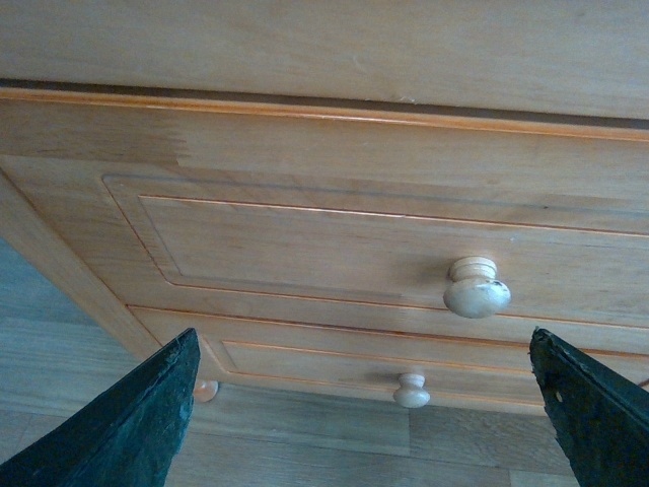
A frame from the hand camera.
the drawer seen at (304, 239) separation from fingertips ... 7.0 cm.
